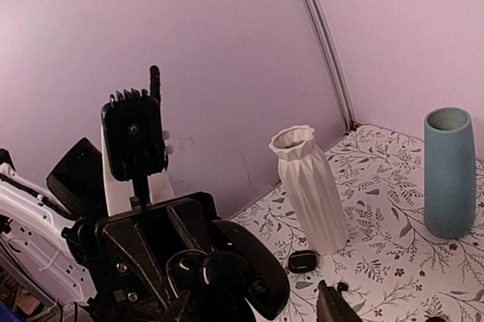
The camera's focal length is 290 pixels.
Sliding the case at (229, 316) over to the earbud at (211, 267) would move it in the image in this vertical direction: up.
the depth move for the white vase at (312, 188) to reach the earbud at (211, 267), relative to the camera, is closer
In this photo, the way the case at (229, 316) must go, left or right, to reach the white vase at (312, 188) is right.
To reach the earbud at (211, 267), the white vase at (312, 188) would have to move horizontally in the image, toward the left.
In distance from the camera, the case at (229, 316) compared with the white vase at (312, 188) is closer.
